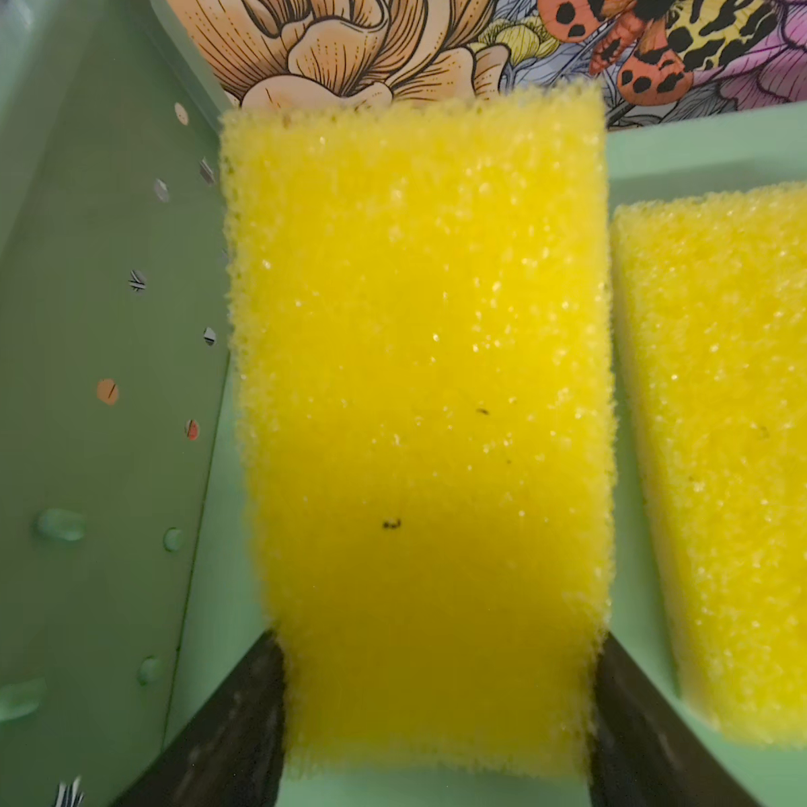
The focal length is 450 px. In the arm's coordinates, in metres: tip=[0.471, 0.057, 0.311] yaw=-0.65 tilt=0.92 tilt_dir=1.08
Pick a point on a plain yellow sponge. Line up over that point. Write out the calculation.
Plain yellow sponge: pixel (421, 419)
Where the gripper would land: (435, 650)
Offset right in the picture: about 0.006 m, ignoring height (the point only appears left of the landing spot because of the viewpoint)
Offset up in the picture: about 0.033 m
Picture right, in the arm's axes = (cos(yaw), sin(yaw)) = (cos(-0.65), sin(-0.65)) = (0.796, -0.605)
Picture up, in the arm's axes = (-sin(yaw), cos(yaw)) = (0.605, 0.796)
Move = offset right * picture right + offset up * picture up = 0.006 * (0.796, -0.605) + 0.033 * (0.605, 0.796) = (0.025, 0.023) m
Goal = tip + move = (0.471, 0.057) + (0.025, 0.023) = (0.496, 0.080) m
Length of the move = sqrt(0.025^2 + 0.023^2) = 0.034 m
Lined up before the move (within 0.02 m)? 0.034 >= 0.02, so no
